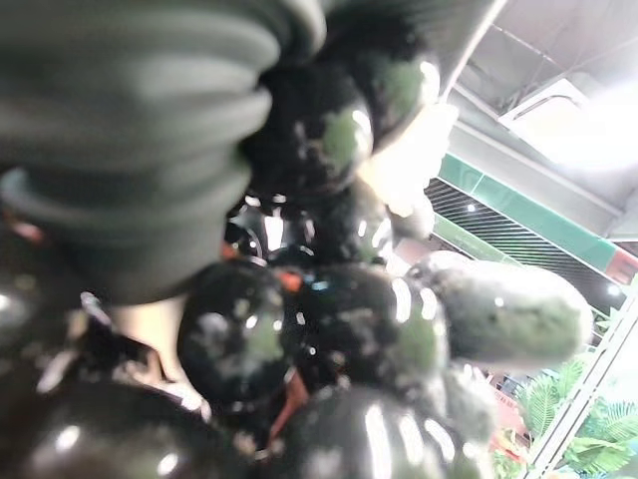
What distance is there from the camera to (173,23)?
4.4cm

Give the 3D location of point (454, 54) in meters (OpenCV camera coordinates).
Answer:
(0.039, -0.052, 0.082)

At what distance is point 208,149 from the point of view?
5.6cm

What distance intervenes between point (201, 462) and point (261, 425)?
15mm

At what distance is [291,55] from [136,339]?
0.074m

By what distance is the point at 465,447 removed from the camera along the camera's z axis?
6.7cm

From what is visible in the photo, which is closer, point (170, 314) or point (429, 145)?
point (170, 314)

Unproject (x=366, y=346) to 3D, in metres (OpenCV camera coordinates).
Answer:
(0.013, 0.019, 0.065)

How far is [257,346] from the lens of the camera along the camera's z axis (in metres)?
0.065

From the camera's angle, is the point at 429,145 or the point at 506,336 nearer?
the point at 506,336

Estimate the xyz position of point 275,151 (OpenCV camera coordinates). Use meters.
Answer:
(-0.006, -0.023, 0.069)

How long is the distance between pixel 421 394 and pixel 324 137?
0.057m

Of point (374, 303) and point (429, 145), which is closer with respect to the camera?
point (374, 303)

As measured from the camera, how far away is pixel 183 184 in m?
0.057

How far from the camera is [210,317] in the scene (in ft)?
0.213

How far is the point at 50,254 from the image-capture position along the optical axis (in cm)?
7.5

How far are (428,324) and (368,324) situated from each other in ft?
0.041

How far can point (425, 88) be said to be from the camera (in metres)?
0.076

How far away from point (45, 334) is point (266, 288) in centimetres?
5.4

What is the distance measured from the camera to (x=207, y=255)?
0.237ft

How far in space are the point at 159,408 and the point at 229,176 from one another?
56mm
